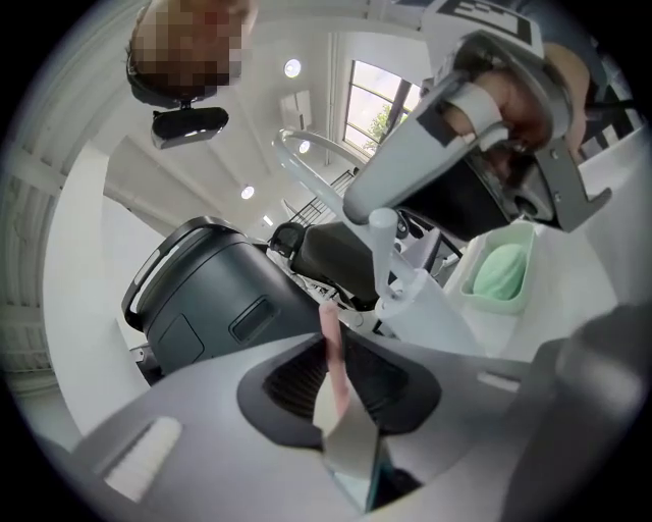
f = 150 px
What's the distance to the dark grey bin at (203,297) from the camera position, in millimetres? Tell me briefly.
The estimated depth of the dark grey bin at (203,297) from the camera is 330 millimetres.
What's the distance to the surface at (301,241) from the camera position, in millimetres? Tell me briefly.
The estimated depth of the surface at (301,241) from the camera is 936 millimetres.
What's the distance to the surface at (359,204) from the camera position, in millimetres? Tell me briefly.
The estimated depth of the surface at (359,204) from the camera is 90 millimetres.
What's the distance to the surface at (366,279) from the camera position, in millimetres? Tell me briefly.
The estimated depth of the surface at (366,279) from the camera is 617 millimetres.
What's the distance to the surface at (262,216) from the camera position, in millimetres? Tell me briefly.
The estimated depth of the surface at (262,216) from the camera is 7562 millimetres.
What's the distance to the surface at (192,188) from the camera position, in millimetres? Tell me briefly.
The estimated depth of the surface at (192,188) from the camera is 3978 millimetres.
